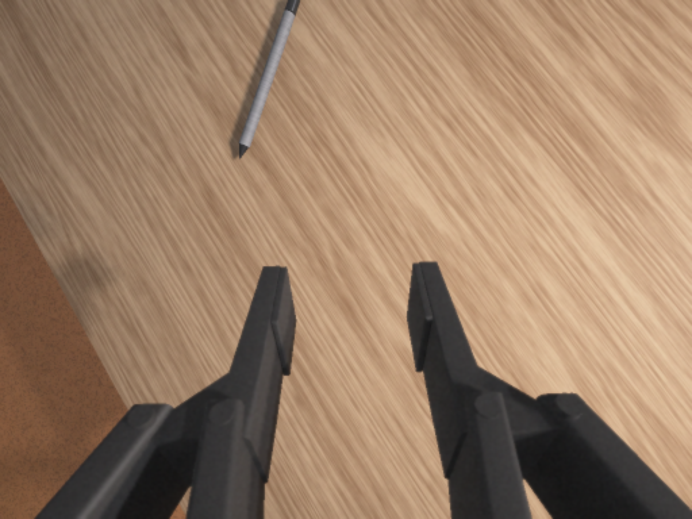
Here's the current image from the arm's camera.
Prompt: In the actual world, point <85, 395> is how far from the pen located at <268, 75>?
A: 59.9 centimetres B: 124.0 centimetres C: 86.2 centimetres
Response: B

Prompt: In the actual world, point <100, 212> is how far from point <441, 198>?
A: 126.5 centimetres B: 61.3 centimetres C: 261.0 centimetres D: 29.7 centimetres
Response: D

Prompt: In the actual world, point <552, 276> is how far from point <369, 62>?
A: 19.7 centimetres B: 32.1 centimetres C: 52.2 centimetres D: 12.1 centimetres
Response: A

Prompt: In the actual world, point <607, 2> is how far from point <47, 292>?
A: 145.3 centimetres B: 283.0 centimetres
Response: A

Prompt: Which of point <85, 395> and the pen located at <268, 75> is at the greater distance from the camera?
A: the pen located at <268, 75> B: point <85, 395>
Response: B

